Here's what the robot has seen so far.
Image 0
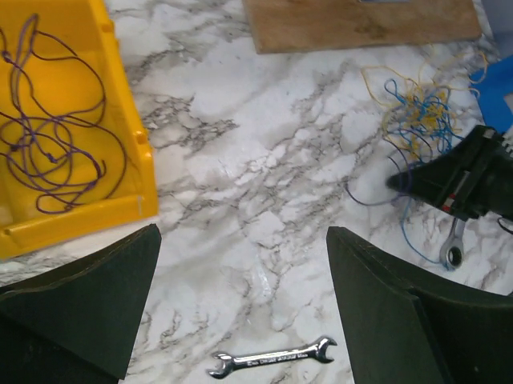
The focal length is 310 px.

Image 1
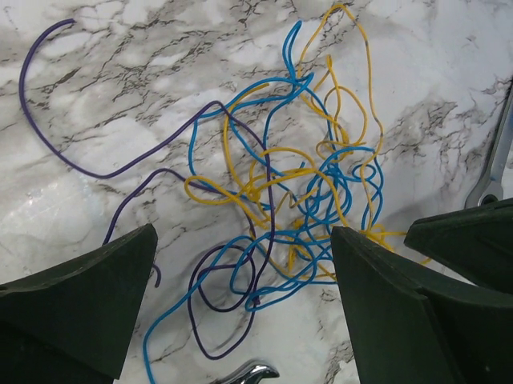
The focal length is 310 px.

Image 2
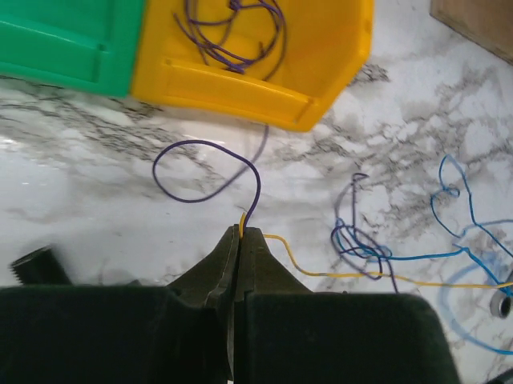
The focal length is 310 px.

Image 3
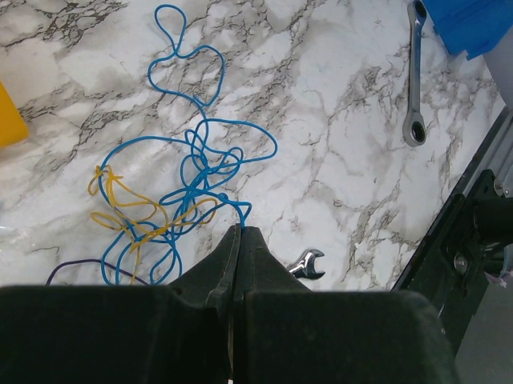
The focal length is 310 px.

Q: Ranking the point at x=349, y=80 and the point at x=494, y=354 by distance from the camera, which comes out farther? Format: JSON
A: {"result": "point at x=494, y=354"}
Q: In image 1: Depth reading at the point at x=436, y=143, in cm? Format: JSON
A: {"result_cm": 26.1}
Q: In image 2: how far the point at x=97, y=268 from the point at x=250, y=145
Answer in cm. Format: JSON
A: {"result_cm": 13.1}
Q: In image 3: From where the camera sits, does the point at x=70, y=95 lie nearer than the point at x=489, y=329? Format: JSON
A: {"result": true}
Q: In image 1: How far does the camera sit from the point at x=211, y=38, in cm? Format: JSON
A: {"result_cm": 18.5}
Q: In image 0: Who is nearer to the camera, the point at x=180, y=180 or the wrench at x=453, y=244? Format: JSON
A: {"result": "point at x=180, y=180"}
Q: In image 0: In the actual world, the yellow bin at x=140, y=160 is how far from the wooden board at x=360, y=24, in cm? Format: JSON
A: {"result_cm": 36.7}
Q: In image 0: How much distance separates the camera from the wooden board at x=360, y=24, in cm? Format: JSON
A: {"result_cm": 42.9}
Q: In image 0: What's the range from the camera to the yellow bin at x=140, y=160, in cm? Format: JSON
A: {"result_cm": 23.6}
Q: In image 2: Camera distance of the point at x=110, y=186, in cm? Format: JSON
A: {"result_cm": 19.0}
